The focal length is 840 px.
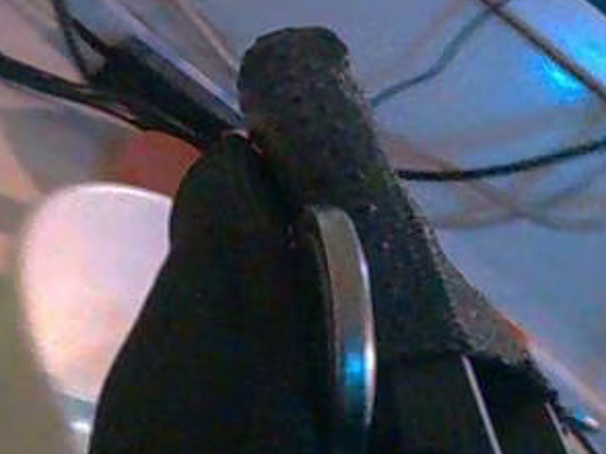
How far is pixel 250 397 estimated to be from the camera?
0.204ft

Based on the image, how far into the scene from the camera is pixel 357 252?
0.07 metres

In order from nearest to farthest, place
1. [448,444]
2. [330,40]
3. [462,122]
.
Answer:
1. [448,444]
2. [330,40]
3. [462,122]

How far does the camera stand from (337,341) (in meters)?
0.06

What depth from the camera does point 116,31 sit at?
56.3cm

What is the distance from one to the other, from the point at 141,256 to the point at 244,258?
0.16 meters

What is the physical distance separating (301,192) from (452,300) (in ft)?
0.06

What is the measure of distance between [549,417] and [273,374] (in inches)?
0.91

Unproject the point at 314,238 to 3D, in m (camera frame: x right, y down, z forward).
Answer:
(0.001, 0.001, 0.070)

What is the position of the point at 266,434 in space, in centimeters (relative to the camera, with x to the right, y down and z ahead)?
(-0.3, 1.5, 6.1)

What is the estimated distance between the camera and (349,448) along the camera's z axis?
64 millimetres

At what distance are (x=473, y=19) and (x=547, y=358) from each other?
24.3cm

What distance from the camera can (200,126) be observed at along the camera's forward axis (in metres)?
0.53

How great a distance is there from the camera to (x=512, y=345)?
71mm

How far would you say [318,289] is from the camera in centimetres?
6.7

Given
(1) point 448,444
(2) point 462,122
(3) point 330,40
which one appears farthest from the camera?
(2) point 462,122

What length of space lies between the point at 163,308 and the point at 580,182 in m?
0.56

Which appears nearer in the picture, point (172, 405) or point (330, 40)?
point (172, 405)

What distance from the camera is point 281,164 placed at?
0.277 ft

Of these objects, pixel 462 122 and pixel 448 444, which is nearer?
pixel 448 444

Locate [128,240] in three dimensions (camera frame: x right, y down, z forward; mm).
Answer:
(-48, 4, 226)
